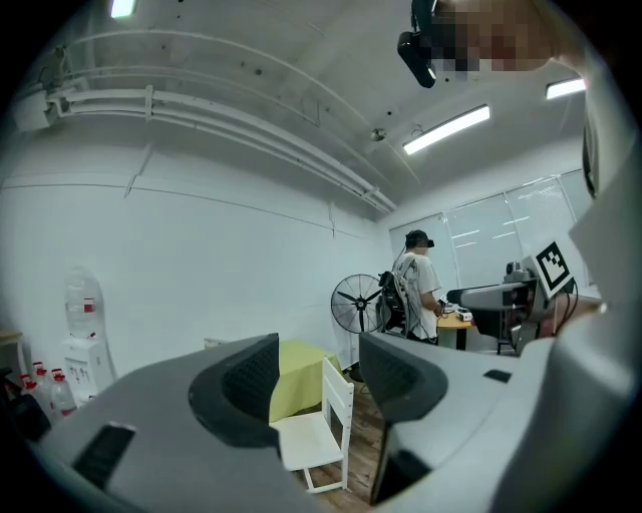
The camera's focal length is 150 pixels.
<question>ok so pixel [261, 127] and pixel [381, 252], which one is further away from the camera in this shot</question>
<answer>Checking pixel [261, 127] against pixel [381, 252], the farther from the camera turns out to be pixel [381, 252].</answer>
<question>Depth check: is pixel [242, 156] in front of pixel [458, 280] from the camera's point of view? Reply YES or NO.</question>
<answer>YES</answer>
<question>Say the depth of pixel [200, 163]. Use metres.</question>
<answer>From the lens, pixel [200, 163] is about 1.26 meters away.</answer>
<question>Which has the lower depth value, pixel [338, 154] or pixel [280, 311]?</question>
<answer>Of pixel [280, 311] and pixel [338, 154], the one nearer the lens is pixel [280, 311].</answer>
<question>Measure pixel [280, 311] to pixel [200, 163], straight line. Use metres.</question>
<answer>In the real scene, pixel [280, 311] and pixel [200, 163] are separated by 1.88 meters, point to point.</answer>
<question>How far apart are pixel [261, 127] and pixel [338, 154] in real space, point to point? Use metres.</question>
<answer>A straight line from pixel [261, 127] to pixel [338, 154] would be 1.85 meters long.</answer>
